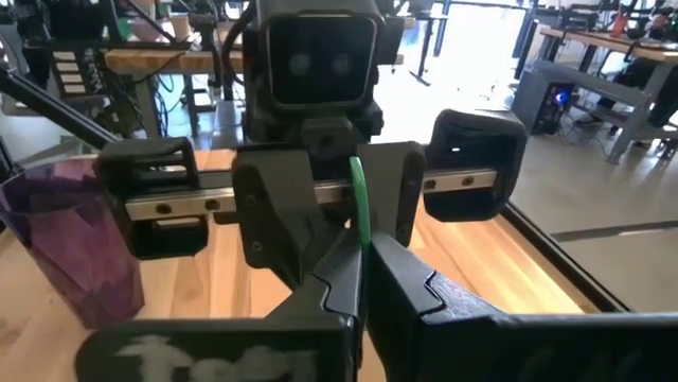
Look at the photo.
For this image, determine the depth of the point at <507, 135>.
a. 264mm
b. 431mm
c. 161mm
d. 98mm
c
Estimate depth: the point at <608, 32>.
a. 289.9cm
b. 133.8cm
a
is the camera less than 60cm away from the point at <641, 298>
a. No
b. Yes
a
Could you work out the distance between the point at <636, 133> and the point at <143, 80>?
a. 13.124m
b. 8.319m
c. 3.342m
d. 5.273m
c
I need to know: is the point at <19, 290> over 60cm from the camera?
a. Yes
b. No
b
